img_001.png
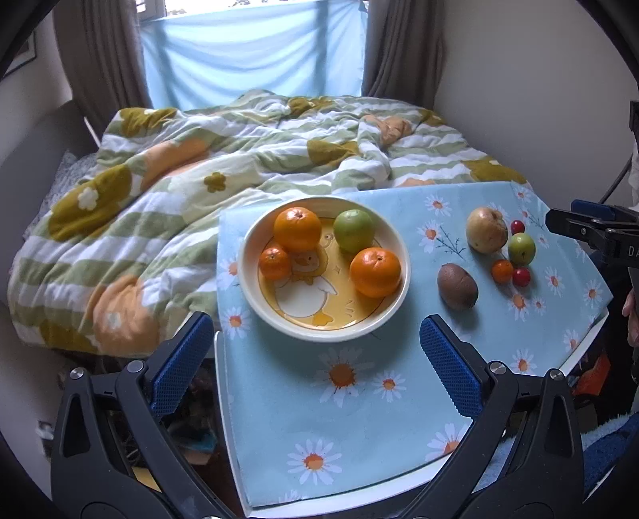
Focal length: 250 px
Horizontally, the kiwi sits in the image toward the right.
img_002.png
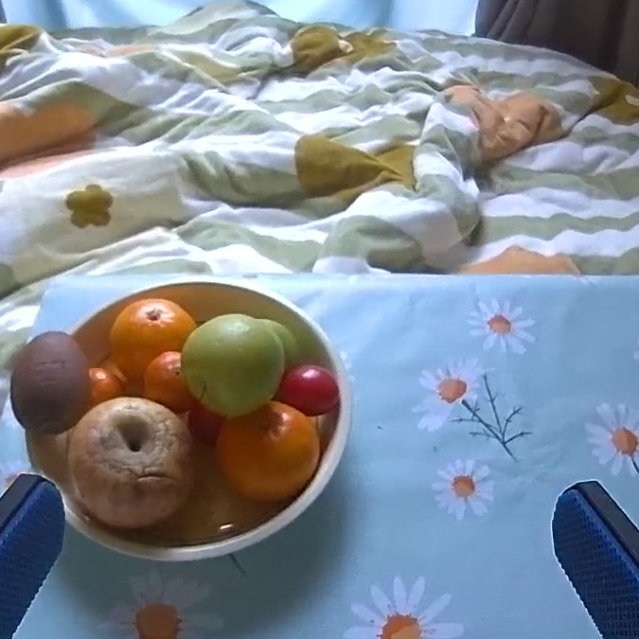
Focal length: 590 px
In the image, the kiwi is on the left.
